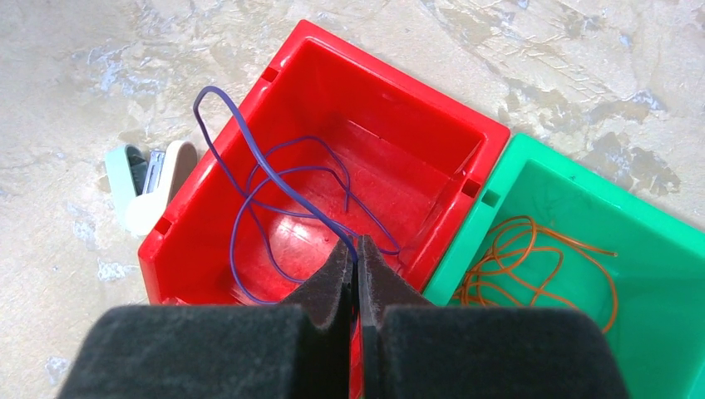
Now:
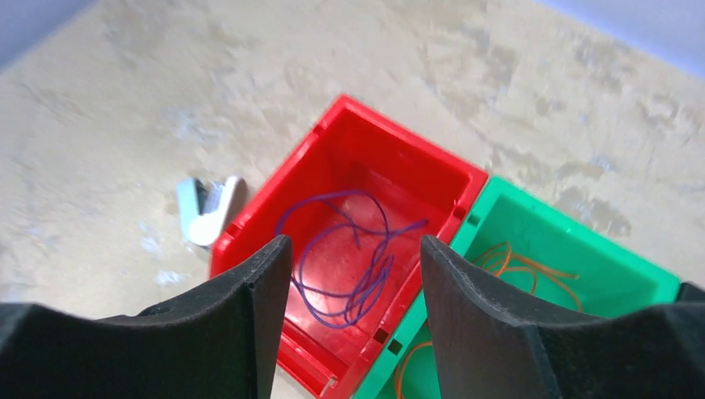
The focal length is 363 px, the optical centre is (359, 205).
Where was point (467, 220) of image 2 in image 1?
[482, 198]
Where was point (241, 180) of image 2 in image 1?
[187, 145]
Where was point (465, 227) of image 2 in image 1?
[479, 207]
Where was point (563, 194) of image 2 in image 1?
[596, 143]
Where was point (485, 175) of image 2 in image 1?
[505, 134]
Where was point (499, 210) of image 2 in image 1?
[523, 179]
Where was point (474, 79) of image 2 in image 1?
out of view
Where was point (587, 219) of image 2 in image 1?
[626, 174]
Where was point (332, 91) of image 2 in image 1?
[297, 16]
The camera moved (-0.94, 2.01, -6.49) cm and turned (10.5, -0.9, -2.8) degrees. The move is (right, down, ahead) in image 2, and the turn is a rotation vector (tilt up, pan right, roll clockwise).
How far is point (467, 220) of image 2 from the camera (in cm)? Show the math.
In image 1: (482, 198)
Lens distortion: small
With the camera's turn undone = (482, 198) rotated by (-10.5, 0.9, 2.8) degrees = (489, 272)
Shift in y = 272 - 220 = 52 px
Pixels from centre = 272 - 205 = 67 px
Depth = (focal length * move down - pixels from centre * move ahead) / shift = (363 * 2.01 - 67 * (-6.49)) / 52 = (729.63 - (-434.83)) / 52 = 1164.46 / 52 = 22.4 cm
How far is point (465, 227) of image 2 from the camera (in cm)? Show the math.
In image 1: (479, 207)
Lens distortion: small
With the camera's turn undone = (479, 207) rotated by (-10.5, 0.9, 2.8) degrees = (486, 281)
Shift in y = 281 - 227 = 54 px
Pixels from centre = 281 - 205 = 76 px
Depth = (focal length * move down - pixels from centre * move ahead) / shift = (363 * 2.01 - 76 * (-6.49)) / 54 = (729.63 - (-493.24)) / 54 = 1222.87 / 54 = 22.6 cm
